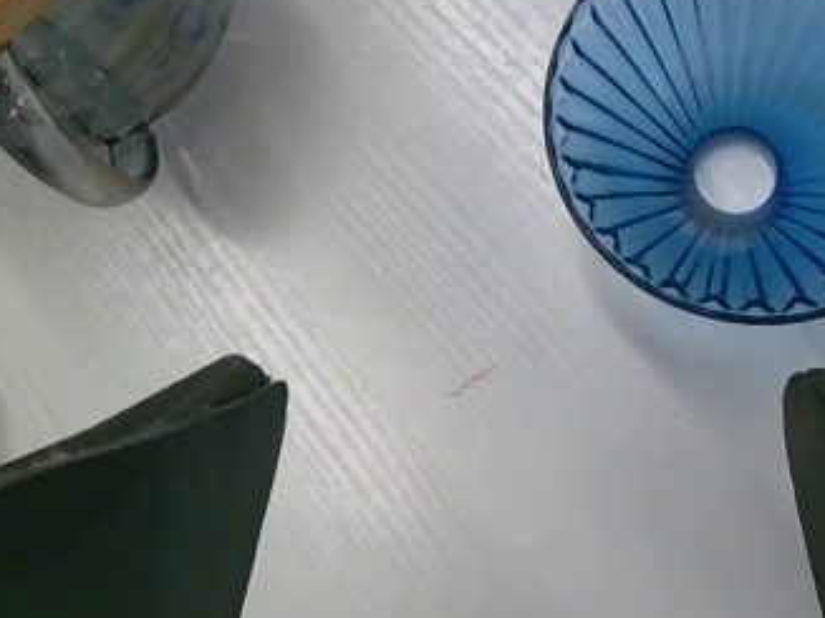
Q: What distance is the blue dripper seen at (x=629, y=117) from the camera at?
A: about 25.6 centimetres
Q: Is the blue dripper positioned to the left or right of the gripper in this frame?
A: right
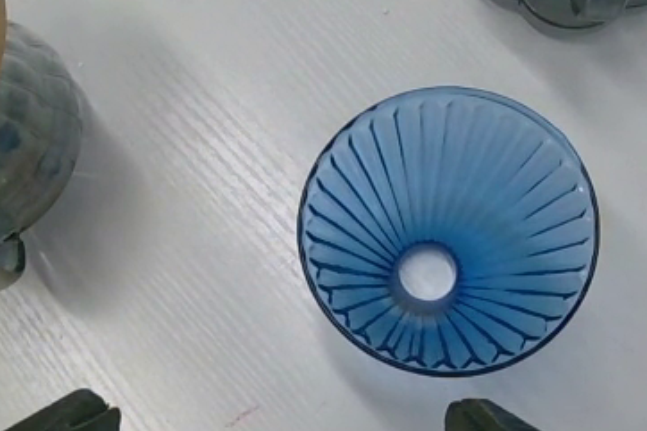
Q: What distance is the blue dripper seen at (x=451, y=231) from the camera at?
A: about 28.3 centimetres
Q: Is the blue dripper seen at (x=451, y=231) positioned to the left or right of the gripper in this frame?
A: right
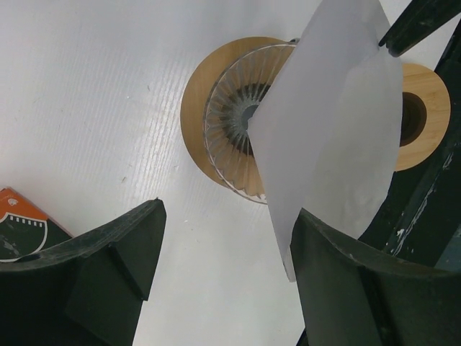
Q: What distance is the dripper seen at (x=230, y=137) from the camera at?
A: about 21.7 centimetres
Q: Is the orange box seen at (x=18, y=225) positioned to the left or right of the gripper in this frame?
A: left
